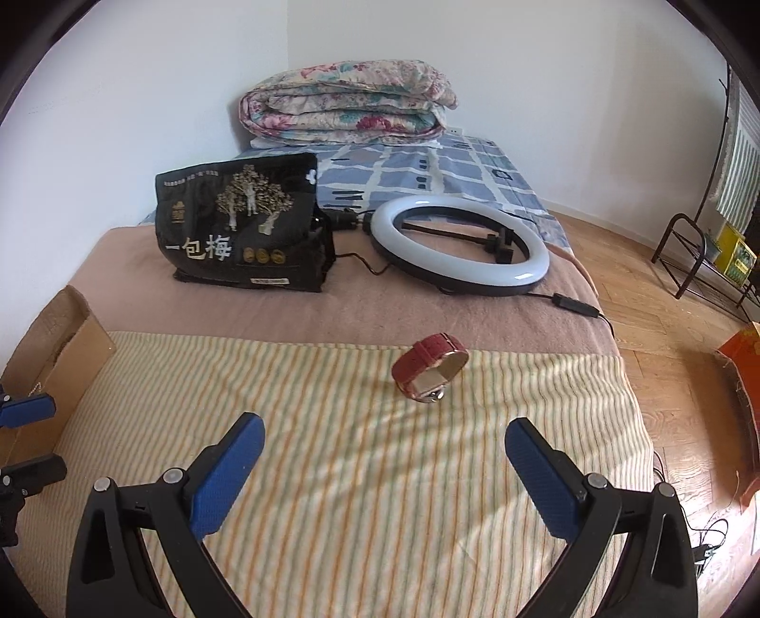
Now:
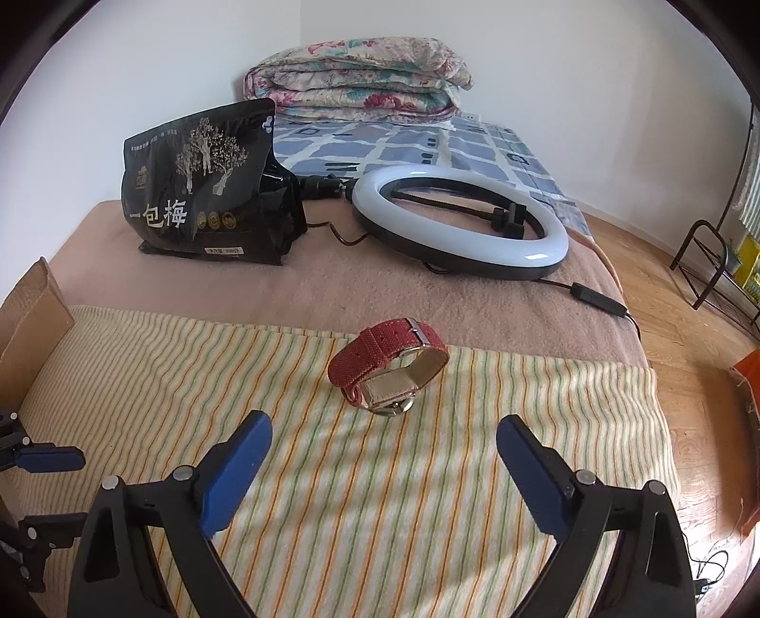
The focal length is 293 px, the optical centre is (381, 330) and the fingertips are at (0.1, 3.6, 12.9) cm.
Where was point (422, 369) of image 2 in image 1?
[450, 368]
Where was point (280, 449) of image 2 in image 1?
[356, 432]
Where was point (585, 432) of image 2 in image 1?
[567, 405]
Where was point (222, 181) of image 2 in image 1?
[268, 222]
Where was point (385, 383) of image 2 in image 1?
[424, 379]
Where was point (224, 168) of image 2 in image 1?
[269, 210]
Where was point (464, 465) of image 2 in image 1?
[486, 430]
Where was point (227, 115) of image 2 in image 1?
[272, 165]
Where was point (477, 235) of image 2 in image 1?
[476, 263]
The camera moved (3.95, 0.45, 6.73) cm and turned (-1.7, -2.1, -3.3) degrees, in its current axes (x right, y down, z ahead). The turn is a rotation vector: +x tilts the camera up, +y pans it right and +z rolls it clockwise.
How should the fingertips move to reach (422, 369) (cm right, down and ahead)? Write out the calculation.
Same point in image 1: (450, 368)
Lens distortion: small
Without the rotation = (450, 368) rotated by (1.7, 2.1, 3.3) degrees = (459, 364)
Disparity in x = 459 - 422 = 37 px
Pixels from centre = 459 - 381 = 78 px
Depth = (focal length * move right - pixels from centre * move ahead) / disparity = (293 * 3.95 - 78 * 6.73) / 37 = (1157.35 - 524.94) / 37 = 632.41 / 37 = 17.1 cm
Right of the camera = (x - centre x) * depth / focal length = (422 - 381) * 17.1 / 293 = 2.4 cm
Down from the camera = (y - centre y) * depth / focal length = (369 - 330) * 17.1 / 293 = 2.3 cm
From the fingertips = (right, down, depth) - fingertips = (2.4, 2.3, 17.1) - (0.1, 3.6, 12.9) = (2.3, -1.3, 4.2) cm
Is that point where the fingertips would close? no
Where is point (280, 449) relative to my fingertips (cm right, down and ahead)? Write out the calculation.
Same point in image 1: (356, 432)
Lens distortion: too large to triangulate
Depth ≈ 14.4 cm
Right of the camera ≈ -5.5 cm
Down from the camera ≈ 6.5 cm
From the fingertips = (right, down, depth) - fingertips = (-5.5, 6.5, 14.4) - (0.1, 3.6, 12.9) = (-5.6, 2.9, 1.5) cm
Is that point where the fingertips would close? no
